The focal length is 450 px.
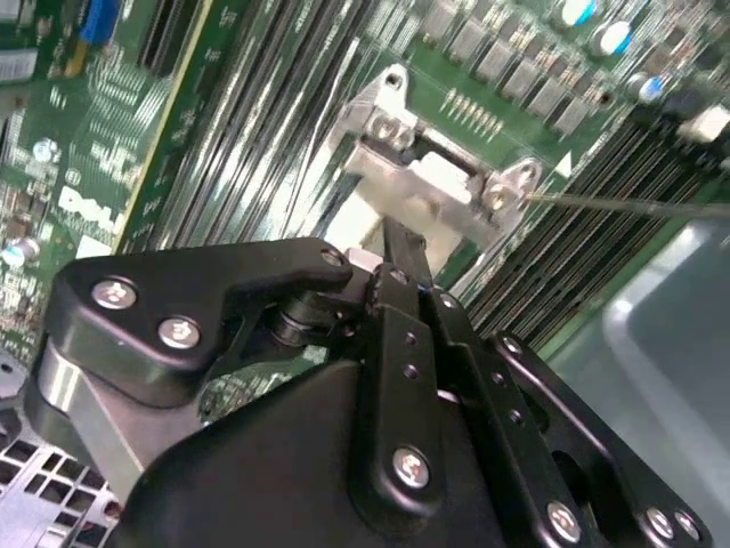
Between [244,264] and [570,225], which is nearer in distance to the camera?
[244,264]

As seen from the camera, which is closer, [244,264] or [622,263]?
[244,264]

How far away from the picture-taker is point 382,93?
148 mm

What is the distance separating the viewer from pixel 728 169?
0.147 m

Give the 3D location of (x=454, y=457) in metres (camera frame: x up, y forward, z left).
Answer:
(-0.032, 0.078, -0.016)

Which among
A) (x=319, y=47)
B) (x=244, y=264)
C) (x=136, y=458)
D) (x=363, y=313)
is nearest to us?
(x=136, y=458)

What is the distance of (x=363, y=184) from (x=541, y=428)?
94 mm

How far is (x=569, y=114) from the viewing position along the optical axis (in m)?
0.147

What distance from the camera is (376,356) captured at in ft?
0.275

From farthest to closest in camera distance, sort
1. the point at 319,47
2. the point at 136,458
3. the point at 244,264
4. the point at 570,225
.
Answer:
the point at 570,225
the point at 319,47
the point at 244,264
the point at 136,458

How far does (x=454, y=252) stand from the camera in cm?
16.9

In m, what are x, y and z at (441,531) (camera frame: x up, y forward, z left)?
(-0.037, 0.064, -0.011)

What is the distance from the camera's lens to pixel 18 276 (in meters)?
0.188

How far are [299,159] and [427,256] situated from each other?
0.190 feet

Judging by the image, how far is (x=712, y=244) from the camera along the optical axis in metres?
0.160

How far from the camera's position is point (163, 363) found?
0.064 meters

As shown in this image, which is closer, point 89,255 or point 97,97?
point 97,97

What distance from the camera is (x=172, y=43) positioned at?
0.139 m

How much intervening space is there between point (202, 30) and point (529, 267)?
137 mm

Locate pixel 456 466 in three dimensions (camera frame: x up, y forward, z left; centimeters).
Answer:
(-3.3, 7.7, -1.6)

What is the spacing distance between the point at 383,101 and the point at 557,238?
82mm

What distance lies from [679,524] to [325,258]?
0.295ft

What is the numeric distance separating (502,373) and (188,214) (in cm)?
12.7
